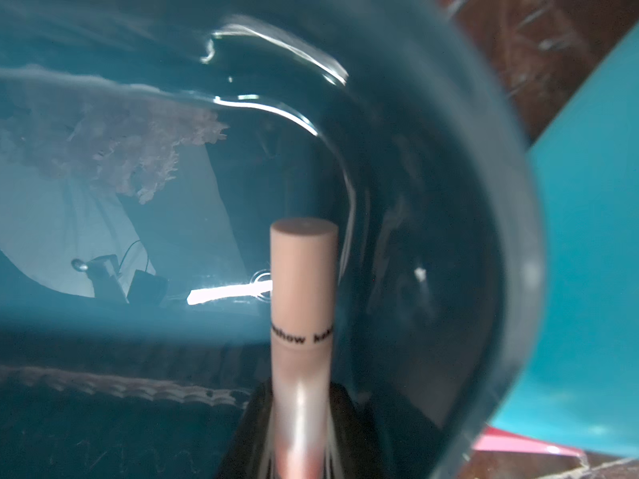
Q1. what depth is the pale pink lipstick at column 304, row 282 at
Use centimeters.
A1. 6.9 cm

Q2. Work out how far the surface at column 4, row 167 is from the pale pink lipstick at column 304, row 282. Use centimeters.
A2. 11.1 cm

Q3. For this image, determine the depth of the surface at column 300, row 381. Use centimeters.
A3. 7.5 cm

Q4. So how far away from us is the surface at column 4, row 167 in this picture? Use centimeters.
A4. 8.4 cm

